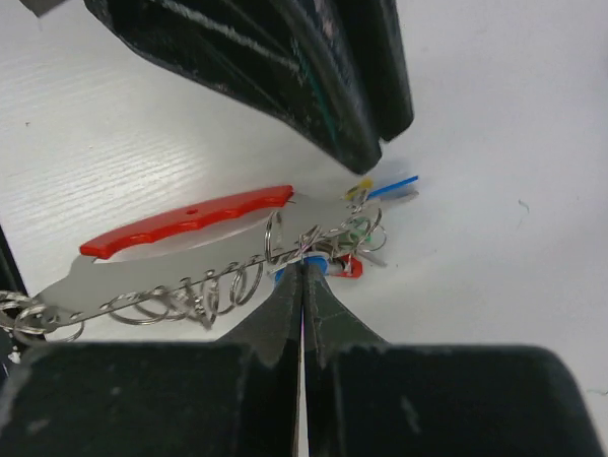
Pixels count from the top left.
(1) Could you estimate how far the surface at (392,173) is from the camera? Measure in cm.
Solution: Roughly 25 centimeters
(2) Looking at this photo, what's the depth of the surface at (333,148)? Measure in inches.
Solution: Roughly 4 inches
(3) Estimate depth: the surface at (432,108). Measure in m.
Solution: Roughly 0.26 meters
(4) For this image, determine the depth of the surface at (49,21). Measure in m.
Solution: Roughly 0.23 meters
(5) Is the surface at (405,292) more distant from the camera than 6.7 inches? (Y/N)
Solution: Y
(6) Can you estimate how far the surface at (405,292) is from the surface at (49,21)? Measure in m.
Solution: Roughly 0.27 meters
